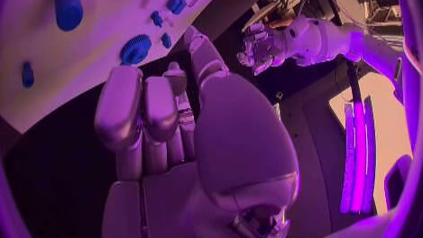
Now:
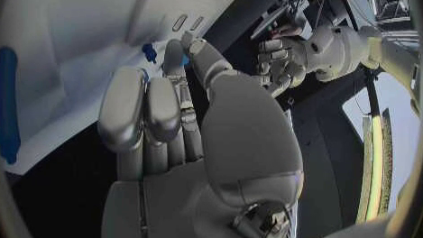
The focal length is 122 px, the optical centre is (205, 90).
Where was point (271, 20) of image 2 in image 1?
[262, 14]
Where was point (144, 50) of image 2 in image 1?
[153, 17]
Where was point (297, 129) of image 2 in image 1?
[285, 122]
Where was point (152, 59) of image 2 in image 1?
[159, 24]
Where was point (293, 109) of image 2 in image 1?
[281, 103]
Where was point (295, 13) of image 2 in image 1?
[285, 9]
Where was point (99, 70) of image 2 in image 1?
[117, 26]
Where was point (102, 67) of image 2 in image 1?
[119, 23]
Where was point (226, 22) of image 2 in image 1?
[218, 6]
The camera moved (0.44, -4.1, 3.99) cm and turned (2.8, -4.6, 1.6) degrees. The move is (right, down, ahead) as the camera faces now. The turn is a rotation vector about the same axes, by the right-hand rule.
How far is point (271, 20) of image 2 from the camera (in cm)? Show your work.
Match in image 1: (262, 14)
Lens distortion: too large to triangulate
Estimated depth ≈ 112.9 cm
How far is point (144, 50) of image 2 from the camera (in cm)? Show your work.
Match in image 1: (153, 17)
Lens distortion: too large to triangulate
Estimated depth ≈ 13.3 cm
